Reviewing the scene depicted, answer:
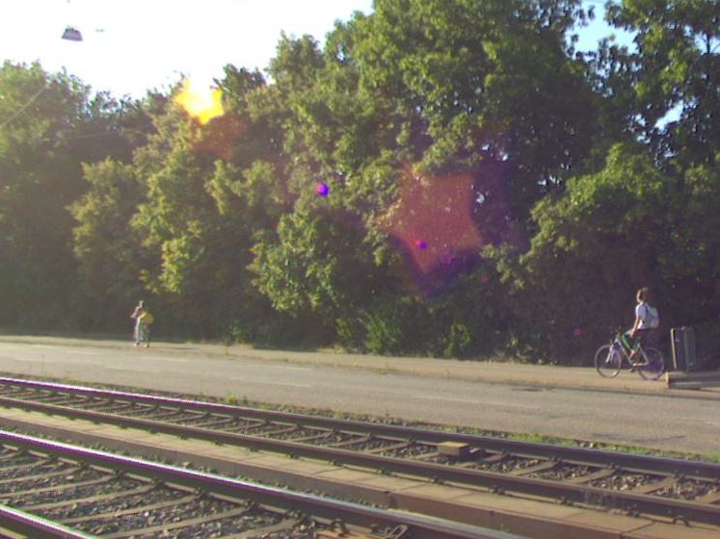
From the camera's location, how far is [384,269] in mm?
28667

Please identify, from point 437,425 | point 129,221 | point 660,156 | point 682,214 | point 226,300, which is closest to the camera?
point 437,425

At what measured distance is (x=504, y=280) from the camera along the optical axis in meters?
23.9

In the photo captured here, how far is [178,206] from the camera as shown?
4249 cm

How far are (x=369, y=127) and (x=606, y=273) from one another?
34.9ft

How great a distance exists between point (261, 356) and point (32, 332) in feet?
84.2

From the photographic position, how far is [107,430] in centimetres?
1460

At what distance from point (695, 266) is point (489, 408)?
674 centimetres

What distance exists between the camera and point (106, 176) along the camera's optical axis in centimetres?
5520

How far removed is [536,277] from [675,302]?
3.42 m

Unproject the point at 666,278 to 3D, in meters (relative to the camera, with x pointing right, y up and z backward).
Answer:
(7.13, -0.20, -21.62)

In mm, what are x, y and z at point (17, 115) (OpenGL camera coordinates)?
(-20003, 8862, -61693)

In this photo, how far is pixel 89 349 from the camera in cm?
5140

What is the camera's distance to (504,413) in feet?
54.9

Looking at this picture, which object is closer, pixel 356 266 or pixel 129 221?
pixel 356 266

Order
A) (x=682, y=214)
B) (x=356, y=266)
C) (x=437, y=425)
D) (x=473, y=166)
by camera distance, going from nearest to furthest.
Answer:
1. (x=437, y=425)
2. (x=682, y=214)
3. (x=473, y=166)
4. (x=356, y=266)

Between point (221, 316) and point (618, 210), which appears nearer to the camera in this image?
point (618, 210)

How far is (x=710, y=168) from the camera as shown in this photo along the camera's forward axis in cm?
2251

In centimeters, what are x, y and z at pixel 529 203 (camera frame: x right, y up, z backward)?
(480, 183, -2690)

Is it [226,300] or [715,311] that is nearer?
[715,311]

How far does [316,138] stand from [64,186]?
823 inches

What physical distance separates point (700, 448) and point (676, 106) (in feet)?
45.2

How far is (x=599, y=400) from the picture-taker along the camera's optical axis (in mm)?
18257
